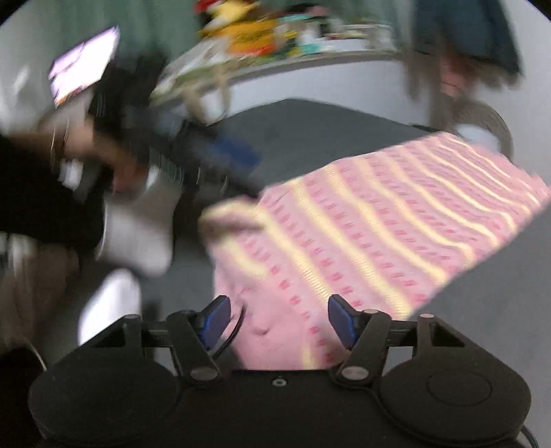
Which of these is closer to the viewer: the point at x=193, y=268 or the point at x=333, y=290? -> The point at x=333, y=290
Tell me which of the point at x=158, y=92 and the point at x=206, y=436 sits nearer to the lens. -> The point at x=206, y=436
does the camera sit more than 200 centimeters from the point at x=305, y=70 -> No
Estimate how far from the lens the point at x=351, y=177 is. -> 29.9 centimeters
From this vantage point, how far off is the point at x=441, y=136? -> 37.4 centimeters
